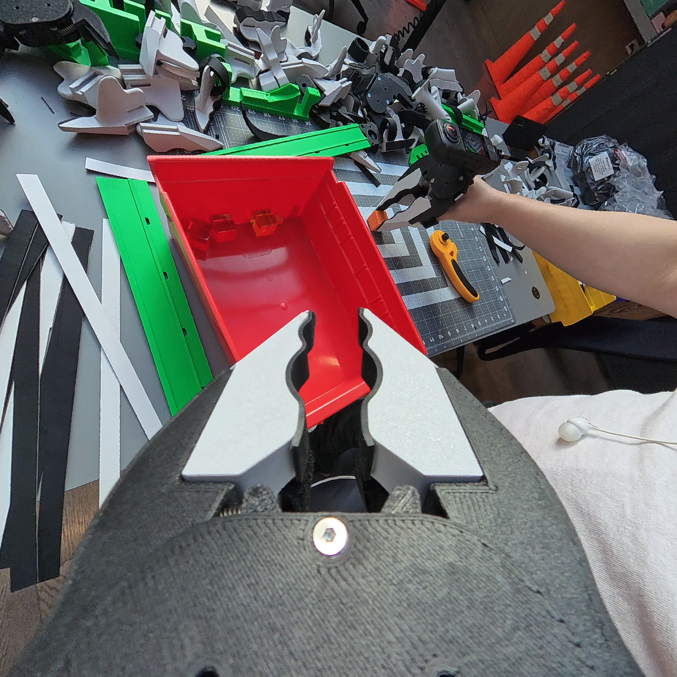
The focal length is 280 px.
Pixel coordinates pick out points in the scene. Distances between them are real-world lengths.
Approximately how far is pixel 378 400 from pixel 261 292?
0.326 metres

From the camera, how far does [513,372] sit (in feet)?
6.532

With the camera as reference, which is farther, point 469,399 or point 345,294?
point 345,294

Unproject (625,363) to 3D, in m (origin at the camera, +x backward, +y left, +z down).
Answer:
(-2.475, -2.500, 0.220)

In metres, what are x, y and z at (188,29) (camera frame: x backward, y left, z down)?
(-0.394, 0.208, -0.429)

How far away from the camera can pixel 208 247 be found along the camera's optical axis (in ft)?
1.172

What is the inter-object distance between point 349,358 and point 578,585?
0.369 metres

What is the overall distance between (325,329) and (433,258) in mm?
309

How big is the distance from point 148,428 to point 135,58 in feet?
1.583

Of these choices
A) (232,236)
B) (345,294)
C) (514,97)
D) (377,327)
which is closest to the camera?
(377,327)

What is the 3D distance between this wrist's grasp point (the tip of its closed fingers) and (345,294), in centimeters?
27.3

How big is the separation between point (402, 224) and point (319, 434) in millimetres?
467

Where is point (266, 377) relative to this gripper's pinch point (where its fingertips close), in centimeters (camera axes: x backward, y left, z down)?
(6.1, 2.3, 2.7)

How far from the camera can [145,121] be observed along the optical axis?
1.186 feet

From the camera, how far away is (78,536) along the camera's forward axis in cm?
76.6

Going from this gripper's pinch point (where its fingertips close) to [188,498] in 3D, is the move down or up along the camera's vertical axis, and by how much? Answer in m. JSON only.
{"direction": "down", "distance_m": 0.048}

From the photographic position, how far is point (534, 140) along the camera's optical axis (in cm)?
113.0

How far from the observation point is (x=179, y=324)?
321 mm

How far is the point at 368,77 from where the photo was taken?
0.592 m

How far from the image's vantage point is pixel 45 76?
325 millimetres

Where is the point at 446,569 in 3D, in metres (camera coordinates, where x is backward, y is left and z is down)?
(-0.046, -0.017, 0.037)

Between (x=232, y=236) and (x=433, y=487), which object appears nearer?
(x=433, y=487)

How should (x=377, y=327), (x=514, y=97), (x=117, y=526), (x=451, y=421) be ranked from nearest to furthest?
(x=117, y=526) < (x=451, y=421) < (x=377, y=327) < (x=514, y=97)

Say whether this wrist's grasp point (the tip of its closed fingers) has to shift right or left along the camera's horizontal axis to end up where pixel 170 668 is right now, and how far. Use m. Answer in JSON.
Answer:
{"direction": "left", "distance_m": 0.022}

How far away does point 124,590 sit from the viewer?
0.145 ft

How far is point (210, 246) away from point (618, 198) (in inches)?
58.16

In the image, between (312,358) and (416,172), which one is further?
(416,172)
